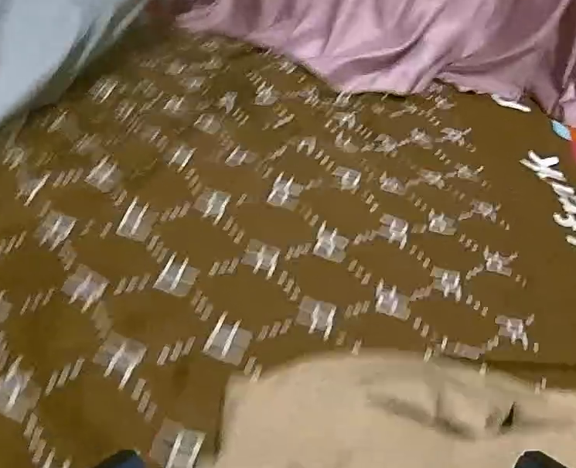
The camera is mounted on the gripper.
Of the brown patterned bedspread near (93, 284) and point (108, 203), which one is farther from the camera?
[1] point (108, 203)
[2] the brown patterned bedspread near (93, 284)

1

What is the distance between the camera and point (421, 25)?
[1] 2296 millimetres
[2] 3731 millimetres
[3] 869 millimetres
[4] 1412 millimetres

3

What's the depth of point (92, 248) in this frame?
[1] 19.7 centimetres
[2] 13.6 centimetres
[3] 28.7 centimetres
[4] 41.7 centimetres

4

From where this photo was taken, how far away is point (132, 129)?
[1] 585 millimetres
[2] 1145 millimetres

1

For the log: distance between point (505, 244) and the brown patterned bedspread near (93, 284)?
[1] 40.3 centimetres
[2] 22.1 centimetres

1

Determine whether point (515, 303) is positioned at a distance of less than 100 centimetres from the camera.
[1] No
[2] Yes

2

